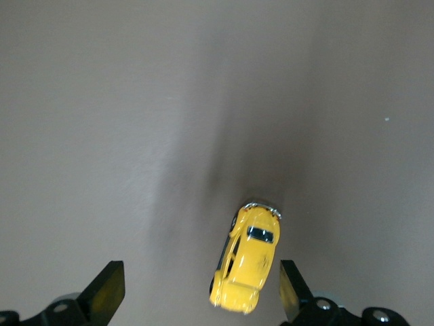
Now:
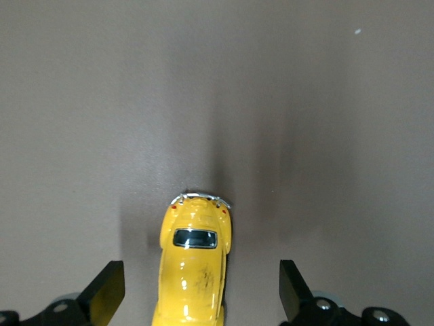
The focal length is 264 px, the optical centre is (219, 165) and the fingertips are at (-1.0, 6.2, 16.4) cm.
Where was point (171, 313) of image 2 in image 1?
[237, 278]
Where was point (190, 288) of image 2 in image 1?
[254, 265]
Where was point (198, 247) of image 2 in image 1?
[261, 240]
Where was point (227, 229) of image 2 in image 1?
[278, 232]
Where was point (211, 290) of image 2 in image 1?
[266, 269]
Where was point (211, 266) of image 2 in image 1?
[268, 254]
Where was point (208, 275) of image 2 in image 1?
[266, 259]
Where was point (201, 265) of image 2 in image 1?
[262, 252]
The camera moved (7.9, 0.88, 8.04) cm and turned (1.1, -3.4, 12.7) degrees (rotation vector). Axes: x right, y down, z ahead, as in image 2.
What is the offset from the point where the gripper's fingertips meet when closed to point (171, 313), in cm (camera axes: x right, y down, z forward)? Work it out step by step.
Match in image 1: (237, 278)
Lens distortion: small
Corrected for the turn = (237, 278) rotated by (-1.1, 3.4, -12.7) degrees = (278, 276)
Shift in x = 278 - 171 = 107 px
Pixels from centre = 278 - 219 = 59 px
Depth = (focal length * move right - pixels from centre * move ahead) / shift = (264 * 7.9 - 59 * 8.04) / 107 = (2085.6 - 474.36) / 107 = 1611.24 / 107 = 15.1 cm
Right of the camera = (x - centre x) * depth / focal length = (171 - 219) * 15.1 / 264 = -2.7 cm
Down from the camera = (y - centre y) * depth / focal length = (313 - 165) * 15.1 / 264 = 8.5 cm
Offset = (right, down, depth) - fingertips = (-2.7, 8.5, 15.1) - (-1.0, 6.2, 16.4) = (-1.7, 2.3, -1.3) cm
Between the fingers? no
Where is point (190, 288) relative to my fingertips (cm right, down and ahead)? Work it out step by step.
Match in image 1: (254, 265)
Lens distortion: small
Corrected for the turn = (254, 265) rotated by (-1.1, 3.4, -12.7) degrees = (292, 260)
Shift in x = 292 - 190 = 102 px
Pixels from centre = 292 - 219 = 73 px
Depth = (focal length * move right - pixels from centre * move ahead) / shift = (264 * 7.9 - 73 * 8.04) / 102 = (2085.6 - 586.92) / 102 = 1498.68 / 102 = 14.7 cm
Right of the camera = (x - centre x) * depth / focal length = (190 - 219) * 14.7 / 264 = -1.6 cm
Down from the camera = (y - centre y) * depth / focal length = (288 - 165) * 14.7 / 264 = 6.8 cm
Offset = (right, down, depth) - fingertips = (-1.6, 6.8, 14.7) - (-1.0, 6.2, 16.4) = (-0.6, 0.6, -1.7) cm
Between the fingers? yes
